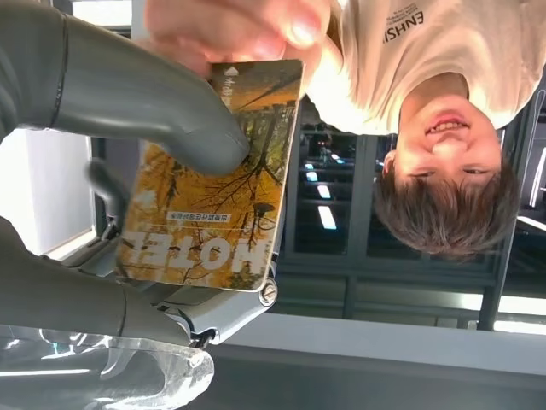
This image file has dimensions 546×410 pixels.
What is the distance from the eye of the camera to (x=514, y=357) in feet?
9.70

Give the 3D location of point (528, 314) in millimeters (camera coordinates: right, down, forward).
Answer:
(2068, 895, 3166)

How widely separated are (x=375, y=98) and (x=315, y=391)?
2591 mm

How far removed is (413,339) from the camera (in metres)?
3.00

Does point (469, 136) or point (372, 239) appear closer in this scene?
point (469, 136)

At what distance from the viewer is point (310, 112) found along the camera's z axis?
3.21 m

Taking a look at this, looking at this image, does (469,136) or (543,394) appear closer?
(469,136)

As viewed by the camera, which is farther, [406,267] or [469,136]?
[406,267]

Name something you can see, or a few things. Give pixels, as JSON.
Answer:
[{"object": "key card", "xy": [210, 183]}]

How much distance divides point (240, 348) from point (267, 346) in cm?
23.2

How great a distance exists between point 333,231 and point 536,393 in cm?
184.9

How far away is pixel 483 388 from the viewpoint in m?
2.86

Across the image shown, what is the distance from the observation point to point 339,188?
321.6 cm

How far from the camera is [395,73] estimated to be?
0.67 meters

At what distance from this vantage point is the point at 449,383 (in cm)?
288.4

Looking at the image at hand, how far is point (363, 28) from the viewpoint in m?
0.64

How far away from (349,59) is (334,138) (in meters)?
2.59

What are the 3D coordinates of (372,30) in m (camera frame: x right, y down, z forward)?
(0.167, -0.297, 0.645)
